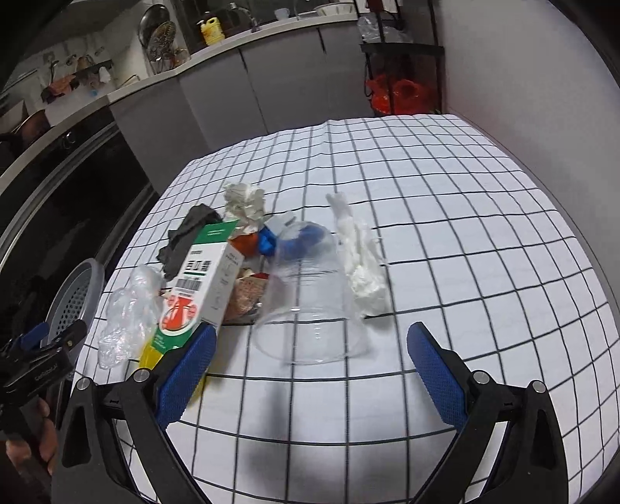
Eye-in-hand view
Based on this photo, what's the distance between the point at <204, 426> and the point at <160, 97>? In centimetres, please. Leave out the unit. 116.7
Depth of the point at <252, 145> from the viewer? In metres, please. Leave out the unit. 0.465
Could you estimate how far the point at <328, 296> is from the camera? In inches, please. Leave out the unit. 7.7
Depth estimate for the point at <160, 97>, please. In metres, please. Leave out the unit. 0.684
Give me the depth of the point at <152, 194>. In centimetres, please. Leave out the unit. 73.0
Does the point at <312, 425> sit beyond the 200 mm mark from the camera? No.
